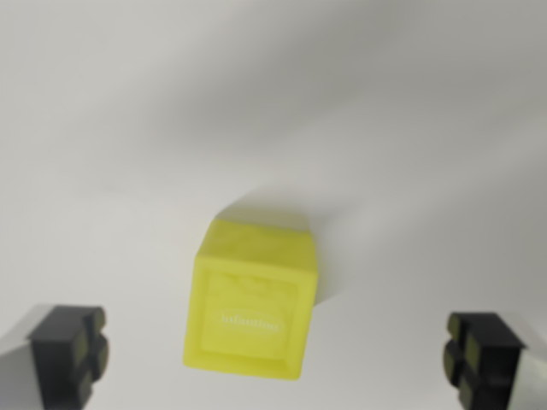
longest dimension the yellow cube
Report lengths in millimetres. 76 millimeters
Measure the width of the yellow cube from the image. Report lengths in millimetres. 53 millimeters
